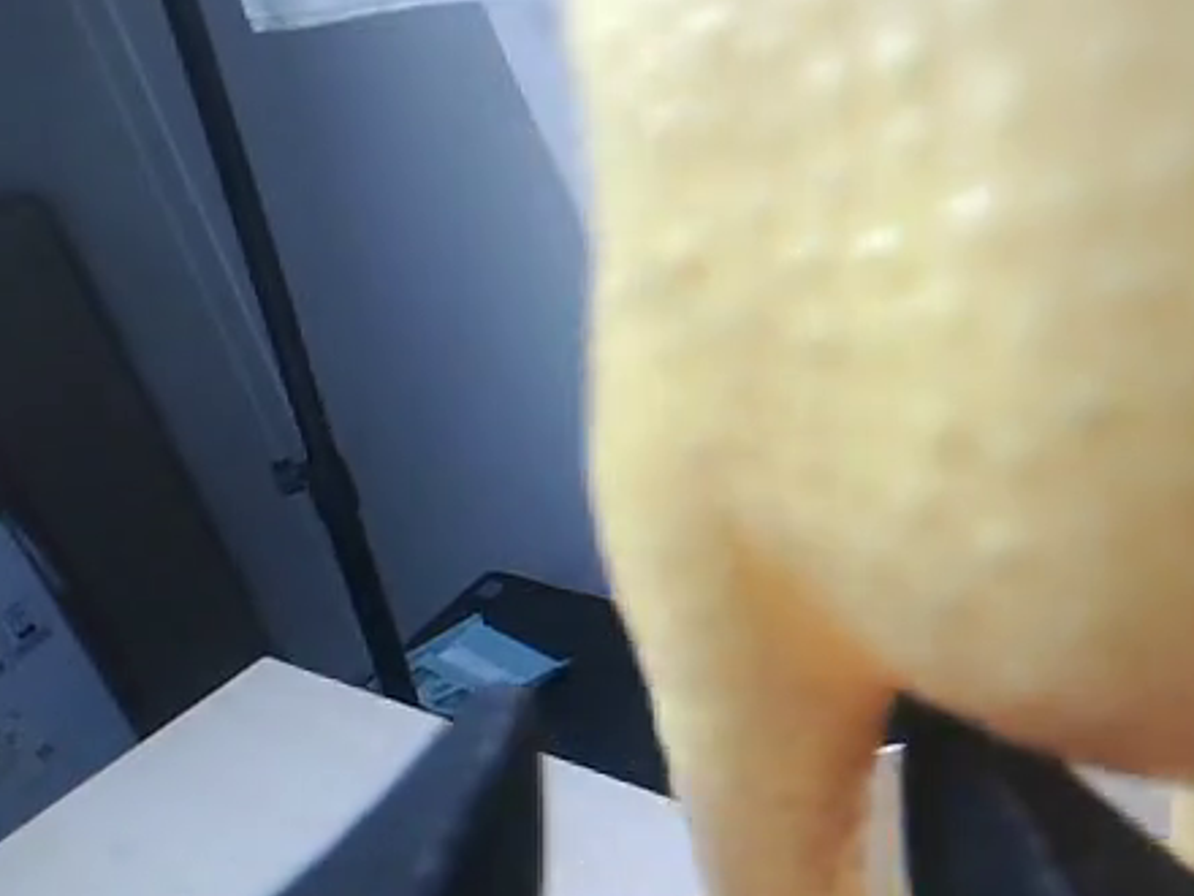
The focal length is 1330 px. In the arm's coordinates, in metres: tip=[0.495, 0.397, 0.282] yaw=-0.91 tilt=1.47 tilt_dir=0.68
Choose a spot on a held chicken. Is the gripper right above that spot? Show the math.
Held chicken: at (1067, 308)
Going straight down, the gripper lands: below the picture
Offset right in the picture ~ 0.028 m
Offset up in the picture ~ -0.026 m (measured in the arm's xy plane; from this camera angle, the point appears above the landing spot)
Picture right, in the arm's axes = (cos(yaw), sin(yaw)) = (cos(-0.91), sin(-0.91)) = (0.614, -0.790)
Picture up, in the arm's axes = (-sin(yaw), cos(yaw)) = (0.790, 0.614)
Move = offset right * picture right + offset up * picture up = 0.028 * (0.614, -0.790) + (-0.026) * (0.790, 0.614) = (-0.003, -0.038) m
Target = tip + move = (0.495, 0.397) + (-0.003, -0.038) = (0.492, 0.359) m
Distance to move = sqrt((-0.003)**2 + (-0.038)**2) = 0.038 m
Lined up (within 0.02 m)? 0.038 >= 0.02, so no
